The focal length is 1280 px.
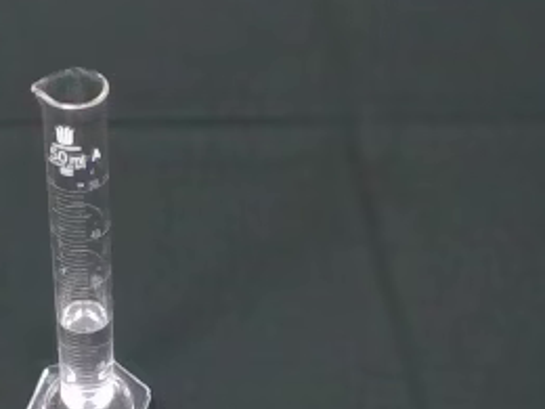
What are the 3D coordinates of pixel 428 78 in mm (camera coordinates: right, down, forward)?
(102, -83, 856)

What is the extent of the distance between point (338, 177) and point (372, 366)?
0.148 metres

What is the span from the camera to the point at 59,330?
582 mm

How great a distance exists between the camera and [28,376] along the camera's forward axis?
64.0 centimetres

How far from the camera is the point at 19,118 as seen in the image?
2.613 ft

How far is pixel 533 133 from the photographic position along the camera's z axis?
81.9 cm

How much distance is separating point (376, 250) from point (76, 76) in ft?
0.901

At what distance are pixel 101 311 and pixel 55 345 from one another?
0.095m

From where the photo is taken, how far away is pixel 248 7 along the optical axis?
2.974 ft

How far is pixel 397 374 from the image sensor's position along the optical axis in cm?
66.1

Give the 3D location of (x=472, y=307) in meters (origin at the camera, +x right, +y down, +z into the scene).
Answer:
(0.106, 0.055, 0.702)

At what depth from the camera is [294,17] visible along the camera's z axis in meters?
0.901

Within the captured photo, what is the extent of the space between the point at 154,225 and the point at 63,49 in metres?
0.186

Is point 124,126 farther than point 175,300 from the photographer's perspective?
Yes

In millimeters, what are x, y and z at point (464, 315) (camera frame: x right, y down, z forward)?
(101, 59, 696)

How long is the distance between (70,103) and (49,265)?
0.222 meters

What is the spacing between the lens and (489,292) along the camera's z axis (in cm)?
71.1

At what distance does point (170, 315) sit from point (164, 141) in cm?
14.7

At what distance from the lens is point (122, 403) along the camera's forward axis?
621 millimetres

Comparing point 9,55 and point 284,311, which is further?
point 9,55
